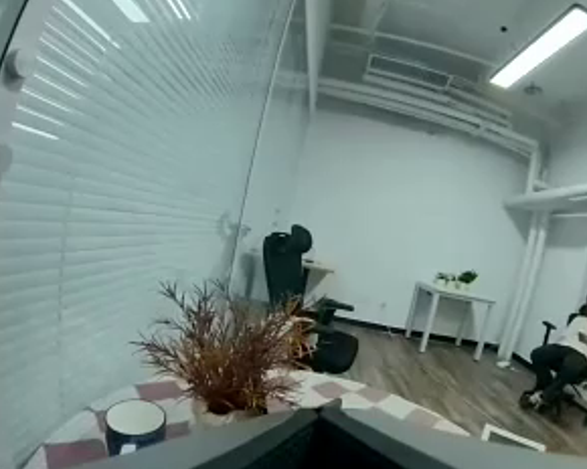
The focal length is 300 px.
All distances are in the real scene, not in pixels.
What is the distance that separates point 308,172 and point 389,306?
1.964 metres

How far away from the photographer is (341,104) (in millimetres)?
3738

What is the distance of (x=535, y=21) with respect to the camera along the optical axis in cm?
202.9

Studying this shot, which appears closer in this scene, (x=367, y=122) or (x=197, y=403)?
(x=197, y=403)

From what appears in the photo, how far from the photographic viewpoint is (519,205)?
3323 mm

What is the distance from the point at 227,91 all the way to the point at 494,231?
391.9 cm

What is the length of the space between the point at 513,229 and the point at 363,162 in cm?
222.6

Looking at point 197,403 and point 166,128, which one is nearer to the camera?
point 197,403

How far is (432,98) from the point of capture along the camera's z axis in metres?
3.153

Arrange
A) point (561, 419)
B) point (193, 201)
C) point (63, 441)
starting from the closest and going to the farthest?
point (63, 441) → point (193, 201) → point (561, 419)

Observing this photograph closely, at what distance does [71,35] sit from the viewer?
0.319 meters

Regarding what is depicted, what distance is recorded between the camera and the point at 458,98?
3.208 meters

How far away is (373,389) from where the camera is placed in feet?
2.310

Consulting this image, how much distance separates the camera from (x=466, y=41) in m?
2.701

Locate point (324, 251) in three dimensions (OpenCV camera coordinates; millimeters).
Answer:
(382, 208, 3726)

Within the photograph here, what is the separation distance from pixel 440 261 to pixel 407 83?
2.181m

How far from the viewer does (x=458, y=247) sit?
361.5 cm

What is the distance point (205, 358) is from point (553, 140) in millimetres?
4661

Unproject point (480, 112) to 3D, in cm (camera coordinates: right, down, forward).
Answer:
(217.1, -148.8, 315.2)

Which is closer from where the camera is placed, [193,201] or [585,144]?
[193,201]

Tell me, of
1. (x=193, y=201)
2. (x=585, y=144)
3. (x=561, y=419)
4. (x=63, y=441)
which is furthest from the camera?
(x=585, y=144)

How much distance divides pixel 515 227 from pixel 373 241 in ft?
6.561

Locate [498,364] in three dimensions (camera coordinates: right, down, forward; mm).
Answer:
(2424, 1516, 2970)
